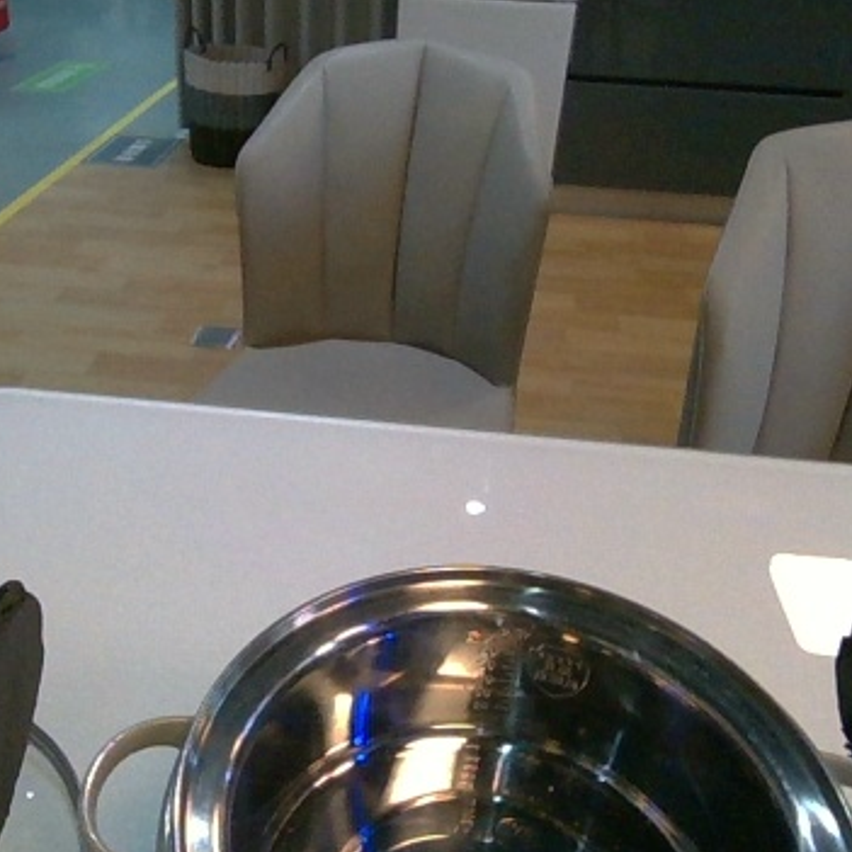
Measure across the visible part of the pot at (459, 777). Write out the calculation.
Actual size ≈ 27.7 cm
Edges: (86, 776), (831, 780)
Size in pixels = sqrt((831 - 86)^2 + (780 - 776)^2) = 745 px
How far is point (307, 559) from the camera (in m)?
0.670
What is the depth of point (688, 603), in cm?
64.4
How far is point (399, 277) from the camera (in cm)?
155.9
